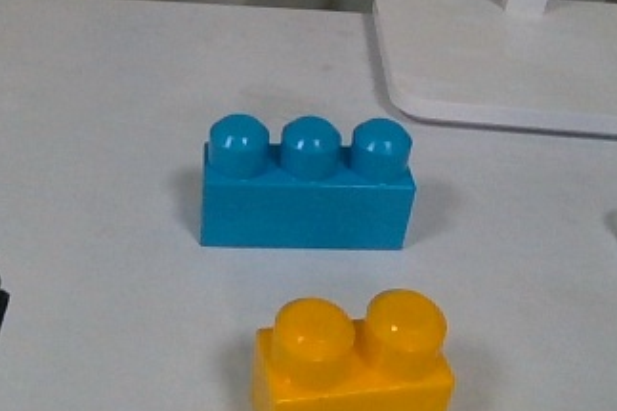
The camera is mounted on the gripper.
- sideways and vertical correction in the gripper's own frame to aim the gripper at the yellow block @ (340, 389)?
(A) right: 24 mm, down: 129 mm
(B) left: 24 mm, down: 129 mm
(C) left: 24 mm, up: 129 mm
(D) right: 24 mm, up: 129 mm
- A
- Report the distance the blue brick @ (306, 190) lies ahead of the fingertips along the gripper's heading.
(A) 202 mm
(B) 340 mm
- A
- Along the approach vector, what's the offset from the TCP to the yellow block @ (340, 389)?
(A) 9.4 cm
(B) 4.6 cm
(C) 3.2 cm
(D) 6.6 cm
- A
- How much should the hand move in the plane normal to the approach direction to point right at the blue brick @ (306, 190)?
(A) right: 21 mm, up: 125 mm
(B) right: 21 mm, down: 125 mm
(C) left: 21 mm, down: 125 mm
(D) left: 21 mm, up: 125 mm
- B
